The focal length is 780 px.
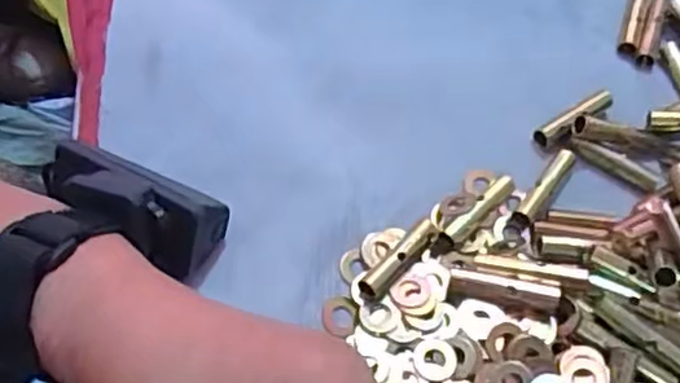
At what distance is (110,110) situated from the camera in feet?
1.12

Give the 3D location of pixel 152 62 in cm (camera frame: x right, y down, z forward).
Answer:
(-8.5, -5.8, 35.0)

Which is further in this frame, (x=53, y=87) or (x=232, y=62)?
(x=53, y=87)

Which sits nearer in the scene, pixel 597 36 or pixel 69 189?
pixel 69 189

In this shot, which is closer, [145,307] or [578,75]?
[145,307]

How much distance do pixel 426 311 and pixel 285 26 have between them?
152 mm

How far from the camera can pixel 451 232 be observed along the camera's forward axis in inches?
12.96

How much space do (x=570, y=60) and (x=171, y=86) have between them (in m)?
0.20

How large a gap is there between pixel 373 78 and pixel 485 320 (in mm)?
126

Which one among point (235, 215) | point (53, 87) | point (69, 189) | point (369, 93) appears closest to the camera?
point (69, 189)

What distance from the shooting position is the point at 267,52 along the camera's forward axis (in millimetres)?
363

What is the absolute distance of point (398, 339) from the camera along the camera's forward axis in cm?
31.1

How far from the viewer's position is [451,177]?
13.87 inches

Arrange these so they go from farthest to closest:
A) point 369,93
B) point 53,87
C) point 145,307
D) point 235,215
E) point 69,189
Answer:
point 53,87 → point 369,93 → point 235,215 → point 69,189 → point 145,307

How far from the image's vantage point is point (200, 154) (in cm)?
33.7

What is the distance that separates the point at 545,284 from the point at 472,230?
39 mm

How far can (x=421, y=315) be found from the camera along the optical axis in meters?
0.31

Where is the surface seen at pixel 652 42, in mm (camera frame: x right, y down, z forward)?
(157, -75, 399)

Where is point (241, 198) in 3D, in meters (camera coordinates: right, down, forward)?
(-0.042, 0.003, 0.332)

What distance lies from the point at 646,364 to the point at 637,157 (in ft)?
0.33

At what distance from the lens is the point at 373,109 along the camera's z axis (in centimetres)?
36.4

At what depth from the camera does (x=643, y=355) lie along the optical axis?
309 millimetres

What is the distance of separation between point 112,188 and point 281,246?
7.5 cm
